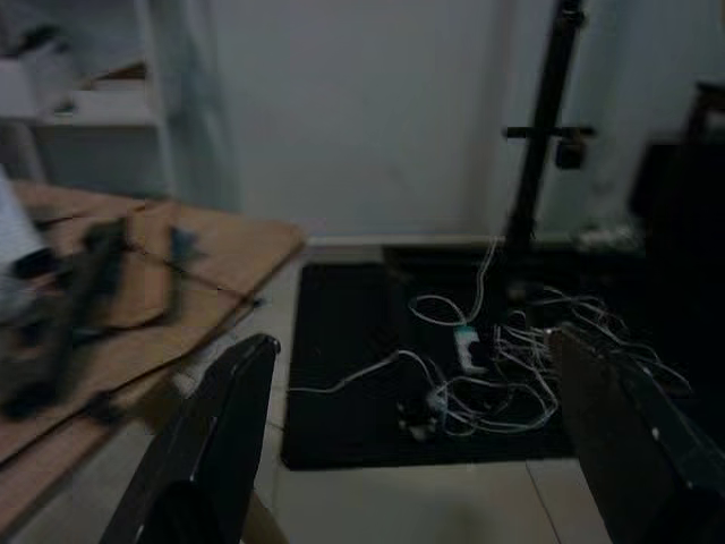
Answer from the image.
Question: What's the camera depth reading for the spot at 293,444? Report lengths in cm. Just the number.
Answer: 104.2

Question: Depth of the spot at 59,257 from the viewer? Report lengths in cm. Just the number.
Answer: 39.0

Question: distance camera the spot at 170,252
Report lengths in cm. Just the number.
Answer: 41.1

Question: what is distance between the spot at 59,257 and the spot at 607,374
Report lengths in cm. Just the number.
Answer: 43.7

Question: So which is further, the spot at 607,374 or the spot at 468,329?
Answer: spot at 468,329

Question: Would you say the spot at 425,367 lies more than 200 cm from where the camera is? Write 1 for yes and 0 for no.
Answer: 0

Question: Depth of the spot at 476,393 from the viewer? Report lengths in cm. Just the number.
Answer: 116.2

